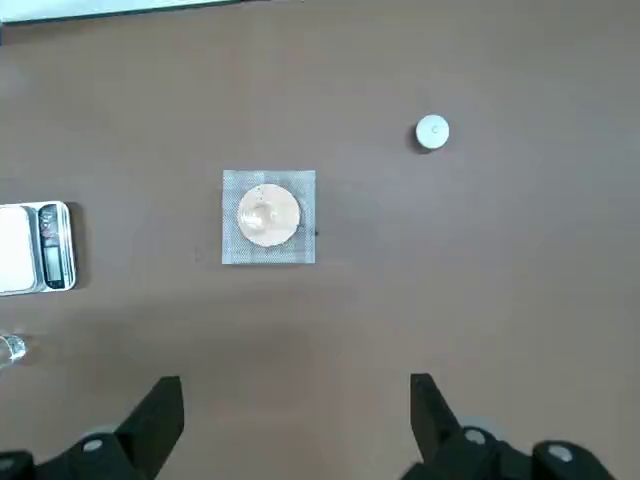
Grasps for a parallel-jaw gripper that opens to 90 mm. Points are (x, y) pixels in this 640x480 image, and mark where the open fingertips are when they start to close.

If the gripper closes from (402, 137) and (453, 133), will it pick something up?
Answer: Yes

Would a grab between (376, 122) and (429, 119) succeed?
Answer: No

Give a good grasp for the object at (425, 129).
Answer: [[413, 119], [443, 151]]

